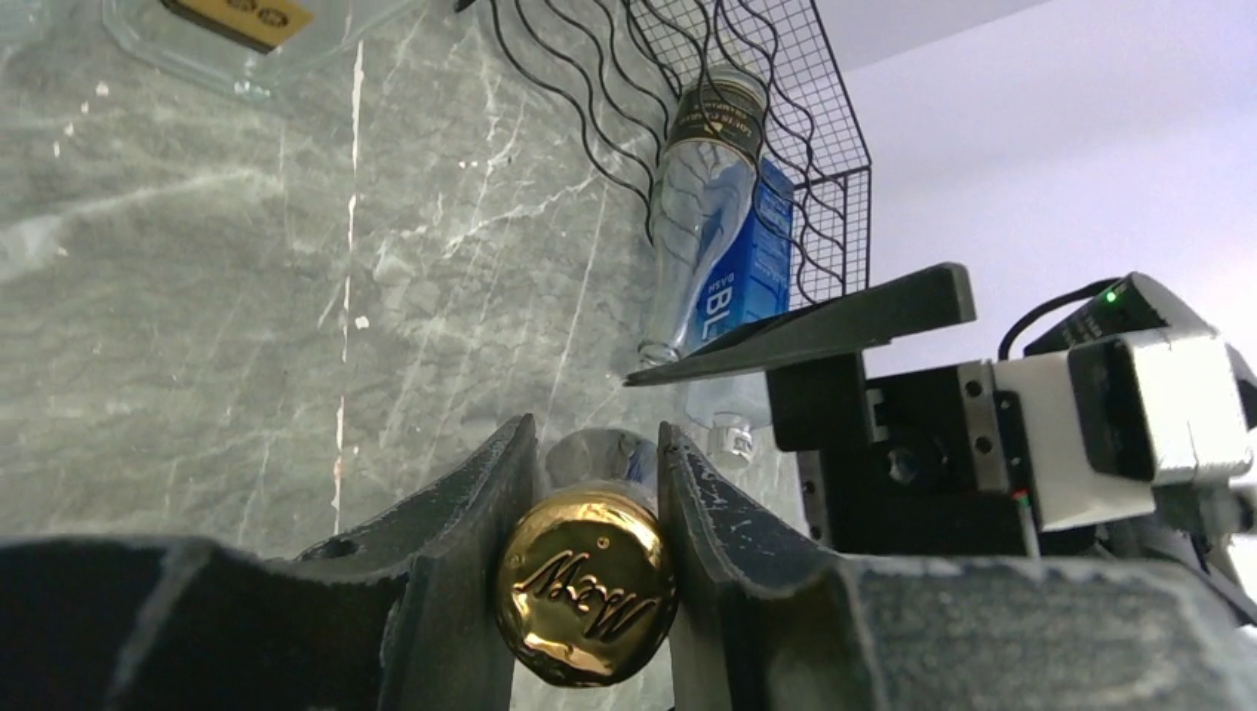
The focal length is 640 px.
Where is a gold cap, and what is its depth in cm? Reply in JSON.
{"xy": [587, 578], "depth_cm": 10.1}
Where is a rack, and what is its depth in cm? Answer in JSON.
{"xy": [612, 52], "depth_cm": 52.8}
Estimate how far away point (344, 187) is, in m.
0.309
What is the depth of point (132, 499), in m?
0.223
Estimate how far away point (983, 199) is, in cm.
75.0
